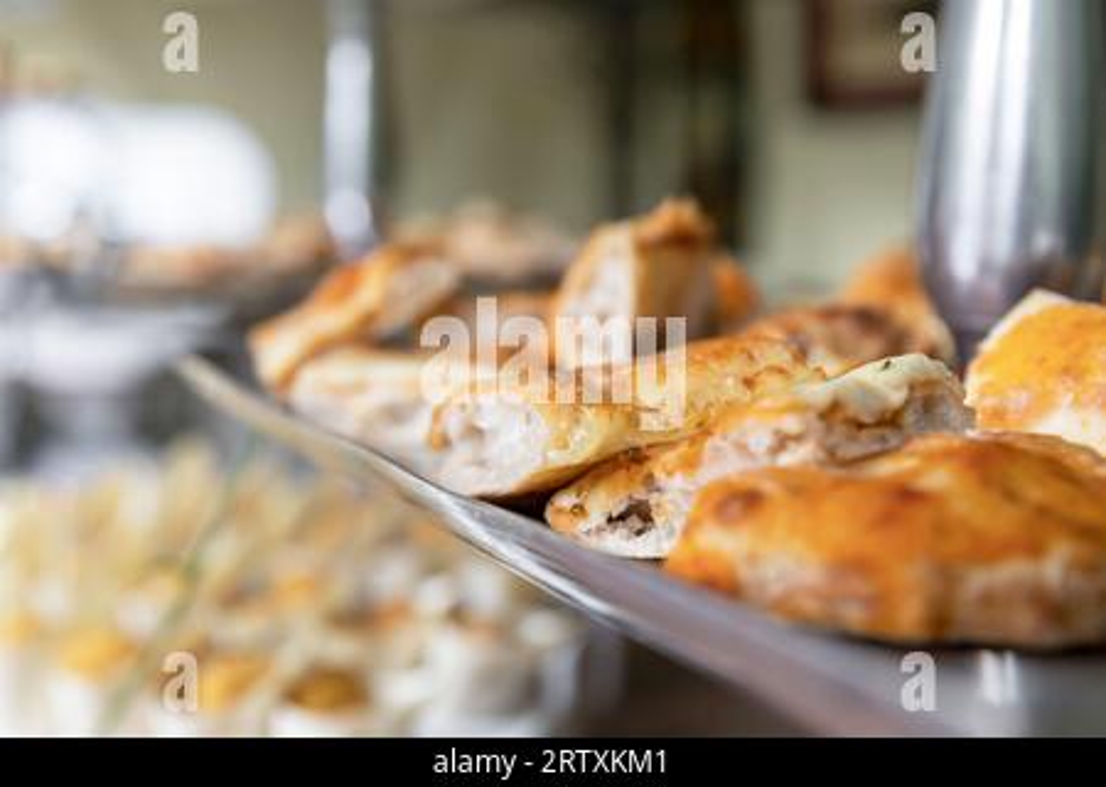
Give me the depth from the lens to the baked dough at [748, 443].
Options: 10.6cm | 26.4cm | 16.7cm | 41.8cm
41.8cm
